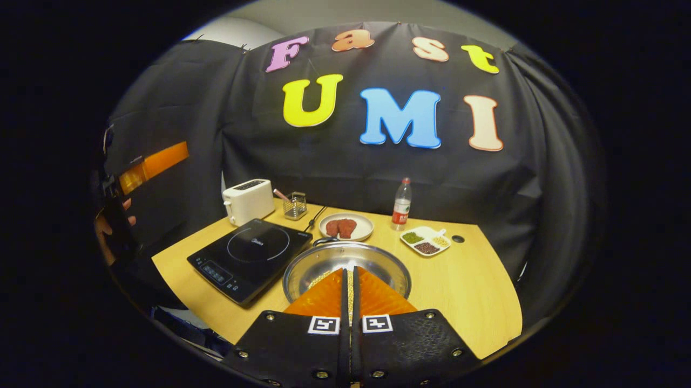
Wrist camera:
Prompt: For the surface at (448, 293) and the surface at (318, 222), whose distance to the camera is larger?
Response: The surface at (318, 222)

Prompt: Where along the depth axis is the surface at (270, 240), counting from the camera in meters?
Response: 0.466 m

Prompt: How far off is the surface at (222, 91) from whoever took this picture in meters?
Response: 0.662 m

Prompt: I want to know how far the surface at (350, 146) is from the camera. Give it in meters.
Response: 0.754 m

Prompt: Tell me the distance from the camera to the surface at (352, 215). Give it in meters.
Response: 0.735 m

